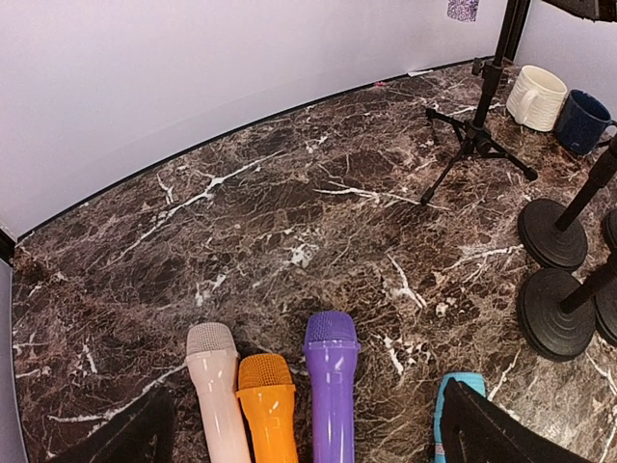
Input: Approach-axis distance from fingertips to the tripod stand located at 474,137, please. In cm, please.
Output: 32.5 cm
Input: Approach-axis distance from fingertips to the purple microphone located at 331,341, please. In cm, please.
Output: 13.4 cm
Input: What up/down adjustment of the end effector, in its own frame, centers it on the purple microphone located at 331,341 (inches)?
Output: 3.7 in down
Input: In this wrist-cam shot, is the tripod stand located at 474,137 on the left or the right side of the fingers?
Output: right
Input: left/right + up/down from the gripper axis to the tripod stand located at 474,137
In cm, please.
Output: 21.7 cm right, 4.8 cm up
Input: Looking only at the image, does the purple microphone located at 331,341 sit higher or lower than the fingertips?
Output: higher
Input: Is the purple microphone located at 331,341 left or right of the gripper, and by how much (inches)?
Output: 0.8 in right
